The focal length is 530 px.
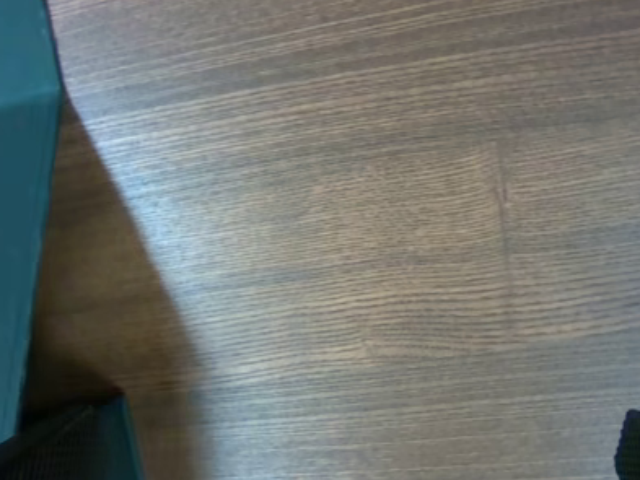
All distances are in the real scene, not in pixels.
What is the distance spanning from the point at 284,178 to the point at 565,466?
20.5 cm

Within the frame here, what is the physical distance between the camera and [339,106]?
0.265m

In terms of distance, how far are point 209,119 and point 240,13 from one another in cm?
5.5

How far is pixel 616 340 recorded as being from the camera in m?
0.248

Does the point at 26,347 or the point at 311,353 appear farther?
the point at 311,353

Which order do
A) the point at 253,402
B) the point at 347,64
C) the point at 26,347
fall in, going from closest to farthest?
the point at 26,347 < the point at 347,64 < the point at 253,402

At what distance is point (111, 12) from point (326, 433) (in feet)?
0.813

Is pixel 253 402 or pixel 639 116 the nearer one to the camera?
pixel 639 116

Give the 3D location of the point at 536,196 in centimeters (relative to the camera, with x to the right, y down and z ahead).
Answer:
(10.6, -2.2, 25.0)

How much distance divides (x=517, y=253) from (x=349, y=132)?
0.337 ft

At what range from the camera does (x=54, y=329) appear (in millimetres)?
303

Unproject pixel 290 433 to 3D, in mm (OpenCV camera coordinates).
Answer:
(-15, 103, 283)

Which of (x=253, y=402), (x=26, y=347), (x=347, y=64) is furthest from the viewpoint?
(x=253, y=402)

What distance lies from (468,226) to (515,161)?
0.039 m

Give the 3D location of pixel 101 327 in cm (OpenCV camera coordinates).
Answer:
(-11.8, 4.8, 29.8)

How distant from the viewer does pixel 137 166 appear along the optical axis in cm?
28.7

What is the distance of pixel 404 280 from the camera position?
10.45 inches

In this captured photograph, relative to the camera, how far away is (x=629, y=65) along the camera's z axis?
23.8 centimetres

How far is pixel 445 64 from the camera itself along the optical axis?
10.00 inches

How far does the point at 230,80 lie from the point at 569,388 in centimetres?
23.1

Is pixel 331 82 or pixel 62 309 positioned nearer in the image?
pixel 331 82

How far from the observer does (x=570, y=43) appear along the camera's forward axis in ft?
0.795

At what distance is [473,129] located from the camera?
0.254 metres
